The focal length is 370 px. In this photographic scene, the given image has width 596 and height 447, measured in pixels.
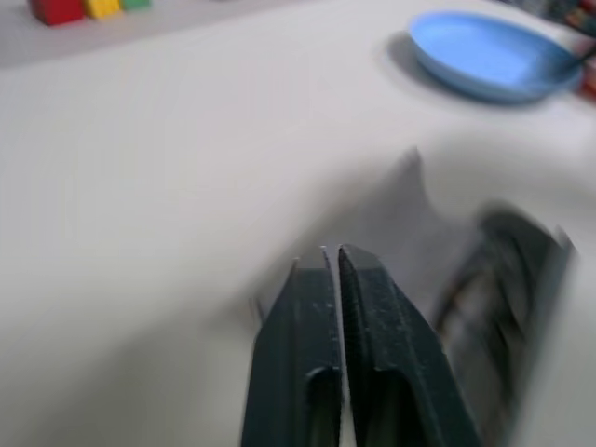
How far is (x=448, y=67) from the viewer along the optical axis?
0.34m

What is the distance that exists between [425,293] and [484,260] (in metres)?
0.05

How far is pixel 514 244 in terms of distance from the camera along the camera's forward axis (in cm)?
22.7

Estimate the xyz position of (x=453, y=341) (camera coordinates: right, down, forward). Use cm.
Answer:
(7.6, 5.7, 18.0)

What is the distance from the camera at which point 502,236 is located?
0.23m

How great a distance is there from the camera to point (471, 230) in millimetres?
235

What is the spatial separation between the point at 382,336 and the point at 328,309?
0.01 metres

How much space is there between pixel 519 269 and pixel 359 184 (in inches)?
4.33

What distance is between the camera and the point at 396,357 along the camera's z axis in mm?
60

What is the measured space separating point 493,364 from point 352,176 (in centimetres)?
14.3

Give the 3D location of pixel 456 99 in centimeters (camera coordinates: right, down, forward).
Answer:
(15.4, -12.4, 35.7)

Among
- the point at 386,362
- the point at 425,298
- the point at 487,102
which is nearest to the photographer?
the point at 386,362

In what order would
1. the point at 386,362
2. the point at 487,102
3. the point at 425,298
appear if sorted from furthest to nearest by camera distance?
1. the point at 487,102
2. the point at 425,298
3. the point at 386,362

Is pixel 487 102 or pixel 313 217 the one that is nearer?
pixel 313 217

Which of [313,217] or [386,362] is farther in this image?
[313,217]

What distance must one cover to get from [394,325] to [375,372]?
1.0cm

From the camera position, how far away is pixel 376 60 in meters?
0.39

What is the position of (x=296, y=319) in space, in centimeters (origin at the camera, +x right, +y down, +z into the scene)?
(0.0, 1.7, 6.7)

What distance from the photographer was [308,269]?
0.265 ft

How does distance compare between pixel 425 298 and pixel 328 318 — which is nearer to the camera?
pixel 328 318

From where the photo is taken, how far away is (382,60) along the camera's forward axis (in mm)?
396

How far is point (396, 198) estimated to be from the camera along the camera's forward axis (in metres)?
0.25

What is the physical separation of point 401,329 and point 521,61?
0.47 metres
